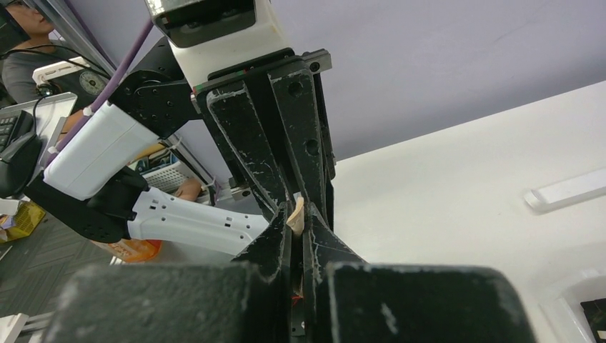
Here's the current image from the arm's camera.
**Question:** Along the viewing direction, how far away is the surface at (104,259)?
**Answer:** 2.132 m.

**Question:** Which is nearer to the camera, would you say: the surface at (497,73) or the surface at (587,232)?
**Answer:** The surface at (587,232).

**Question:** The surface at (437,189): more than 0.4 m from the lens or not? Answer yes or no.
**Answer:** Yes.

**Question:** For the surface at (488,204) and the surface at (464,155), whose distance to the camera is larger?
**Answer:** The surface at (464,155).

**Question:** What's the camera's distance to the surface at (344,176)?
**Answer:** 0.684 m.

